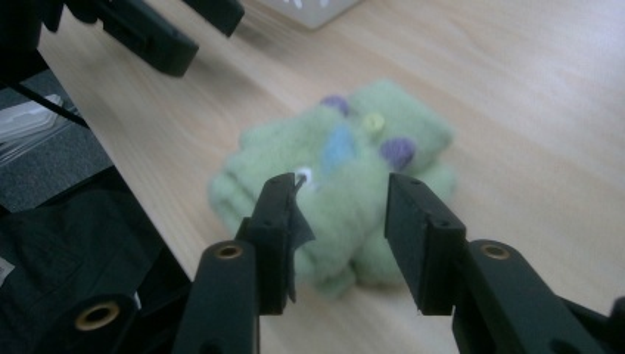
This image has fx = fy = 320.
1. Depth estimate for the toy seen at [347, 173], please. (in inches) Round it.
5in
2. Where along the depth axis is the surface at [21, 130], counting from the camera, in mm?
749mm
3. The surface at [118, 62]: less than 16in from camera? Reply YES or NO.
YES
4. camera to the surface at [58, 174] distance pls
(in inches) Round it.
30in
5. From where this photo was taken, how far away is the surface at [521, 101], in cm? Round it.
20cm
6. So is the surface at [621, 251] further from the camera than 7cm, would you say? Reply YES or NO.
YES
